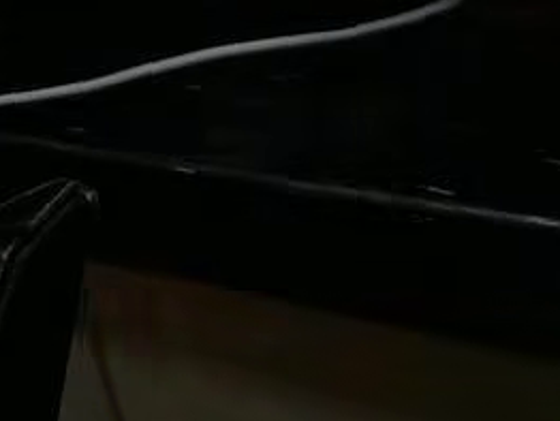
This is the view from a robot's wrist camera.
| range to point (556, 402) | 27.4 cm |
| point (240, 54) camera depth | 30.2 cm |
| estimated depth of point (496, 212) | 22.0 cm |
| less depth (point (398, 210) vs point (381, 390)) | point (398, 210) |
